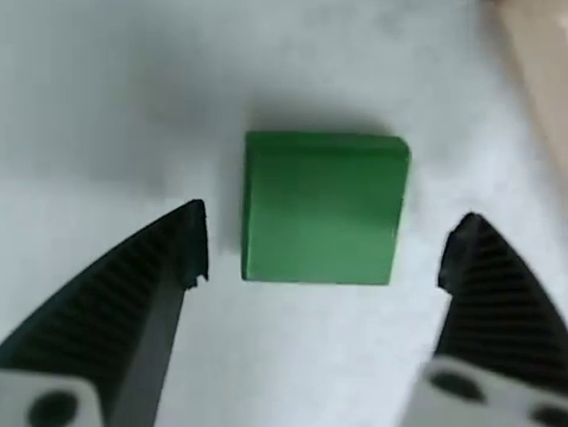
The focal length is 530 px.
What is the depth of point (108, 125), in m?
0.120
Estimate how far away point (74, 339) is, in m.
0.084
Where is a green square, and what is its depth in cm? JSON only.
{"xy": [322, 206], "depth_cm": 11.8}
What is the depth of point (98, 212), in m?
0.129
